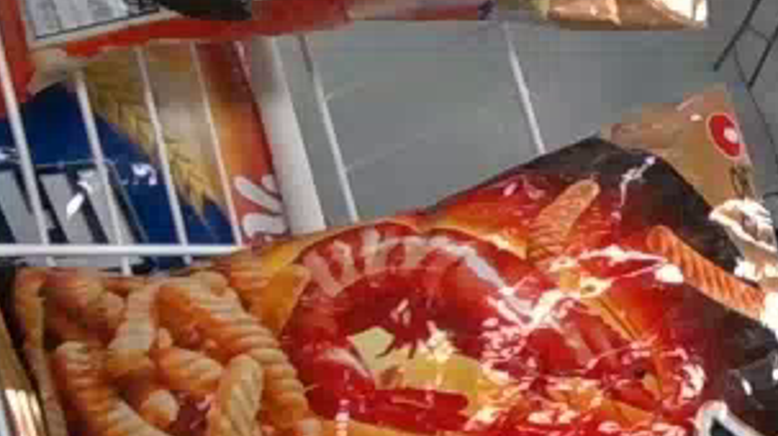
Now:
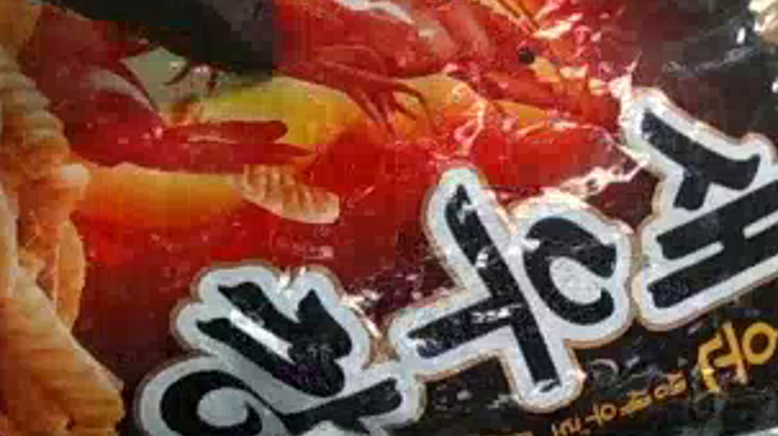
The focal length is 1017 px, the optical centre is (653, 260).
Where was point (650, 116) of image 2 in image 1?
[716, 421]
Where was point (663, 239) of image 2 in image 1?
out of view
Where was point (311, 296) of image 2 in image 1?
out of view
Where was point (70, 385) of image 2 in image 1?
out of view
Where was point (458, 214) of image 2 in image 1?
out of view
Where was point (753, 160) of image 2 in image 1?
out of view
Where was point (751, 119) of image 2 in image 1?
out of view
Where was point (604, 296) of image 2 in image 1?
out of view
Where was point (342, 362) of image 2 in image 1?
out of view
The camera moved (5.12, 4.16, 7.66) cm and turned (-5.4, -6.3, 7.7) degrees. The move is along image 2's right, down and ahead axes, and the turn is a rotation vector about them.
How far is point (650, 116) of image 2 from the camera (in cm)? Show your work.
In image 1: (716, 421)
Lens distortion: small
With the camera's turn undone = (716, 421) rotated by (5.4, 6.3, -7.7) degrees = (843, 308)
Parallax in x = 843 - 650 = 193 px
Pixels from centre = 843 - 653 = 190 px
Depth = (focal length * move right - pixels from centre * move ahead) / parallax = (1017 * 5.12 - 190 * 7.66) / 193 = (5207.04 - 1455.4) / 193 = 3751.64 / 193 = 19.4 cm
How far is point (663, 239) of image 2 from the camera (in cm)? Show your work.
In image 1: out of view, so can't triangulate
Depth by eye ≈ 19.1 cm
